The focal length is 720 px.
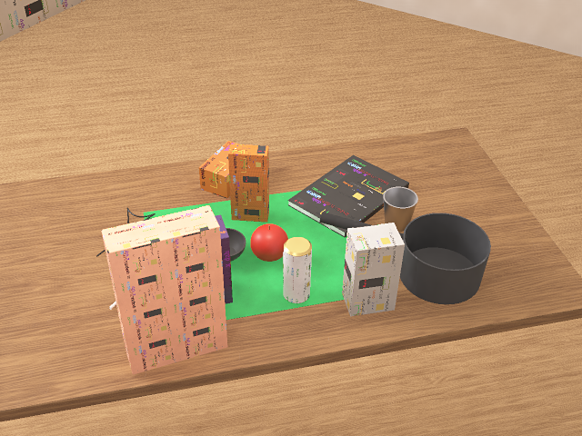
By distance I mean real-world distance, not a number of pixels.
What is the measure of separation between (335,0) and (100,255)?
3238mm

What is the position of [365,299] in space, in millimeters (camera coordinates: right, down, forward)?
(140, 153, 1354)

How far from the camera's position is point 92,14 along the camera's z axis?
162.97 inches

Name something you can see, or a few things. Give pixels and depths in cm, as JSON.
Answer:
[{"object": "can", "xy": [296, 270], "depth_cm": 133.9}]

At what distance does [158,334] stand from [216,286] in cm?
13.3

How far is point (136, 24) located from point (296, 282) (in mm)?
3087

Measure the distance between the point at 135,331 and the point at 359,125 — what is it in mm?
2240

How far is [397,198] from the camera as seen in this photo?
1.584 m

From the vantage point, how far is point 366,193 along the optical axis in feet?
5.416

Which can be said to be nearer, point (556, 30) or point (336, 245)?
point (336, 245)

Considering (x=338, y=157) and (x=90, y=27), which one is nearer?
(x=338, y=157)

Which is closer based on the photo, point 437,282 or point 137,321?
point 137,321

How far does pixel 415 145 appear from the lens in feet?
6.000

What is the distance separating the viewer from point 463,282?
1370 millimetres

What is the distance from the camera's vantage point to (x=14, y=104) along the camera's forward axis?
11.093 ft

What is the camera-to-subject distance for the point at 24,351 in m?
1.302

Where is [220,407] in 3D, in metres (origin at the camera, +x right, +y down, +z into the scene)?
(-0.206, 0.555, 2.105)

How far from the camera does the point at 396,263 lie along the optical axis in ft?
4.297
